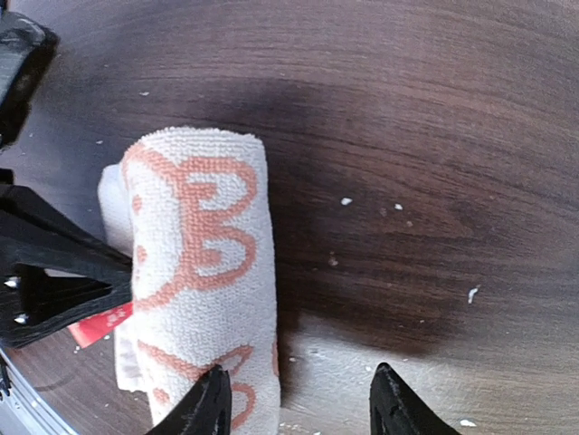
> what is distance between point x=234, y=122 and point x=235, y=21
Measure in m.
approx. 0.059 m
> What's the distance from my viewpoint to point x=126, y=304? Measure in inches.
approx. 5.6 in
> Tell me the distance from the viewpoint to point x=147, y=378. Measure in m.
approx. 0.082 m
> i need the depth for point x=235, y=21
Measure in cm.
approx. 13.8 cm
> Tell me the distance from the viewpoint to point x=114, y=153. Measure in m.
approx. 0.165 m
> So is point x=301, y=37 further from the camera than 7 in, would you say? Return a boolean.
false
